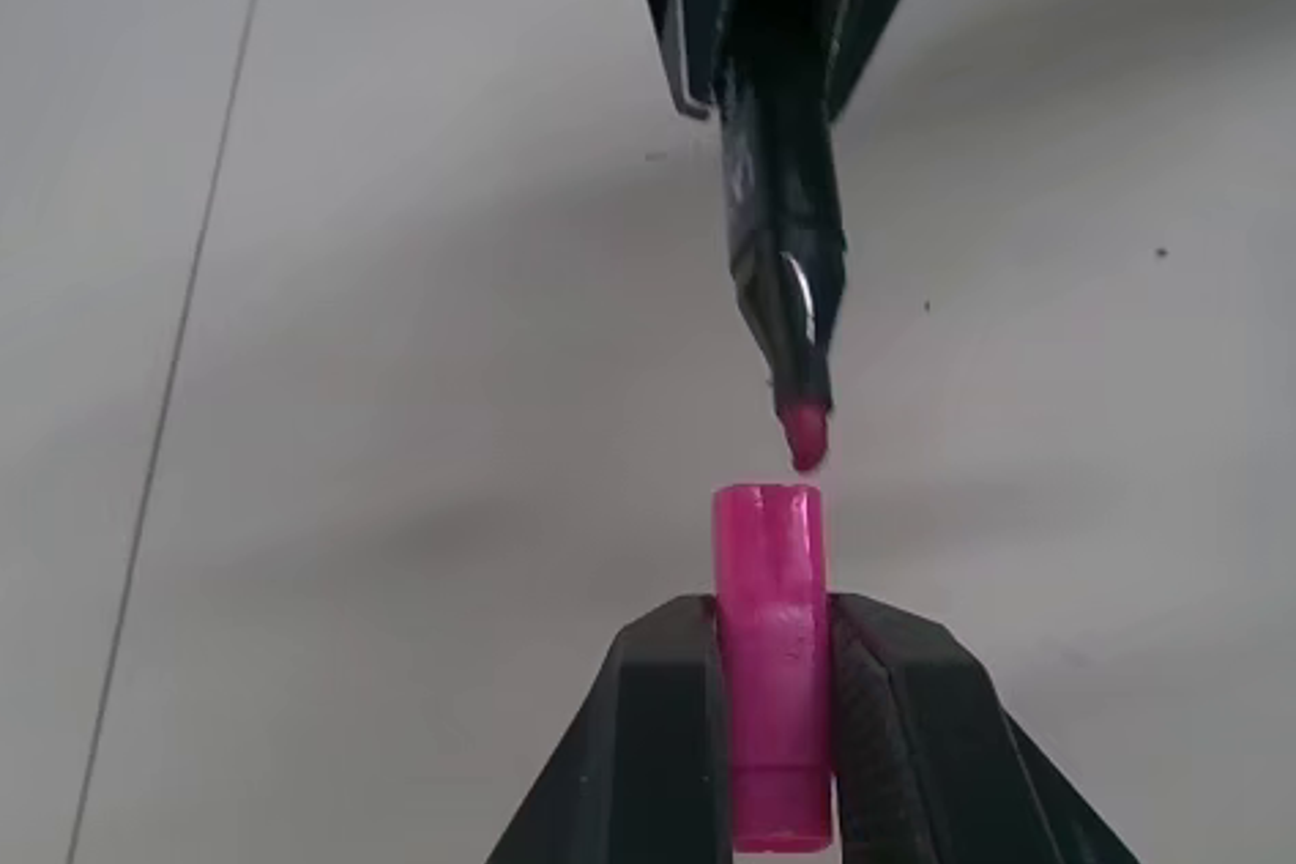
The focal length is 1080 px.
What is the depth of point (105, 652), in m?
0.21
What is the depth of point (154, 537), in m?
0.22
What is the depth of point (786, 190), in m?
0.10
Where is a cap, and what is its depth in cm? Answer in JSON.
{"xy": [772, 660], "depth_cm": 9.4}
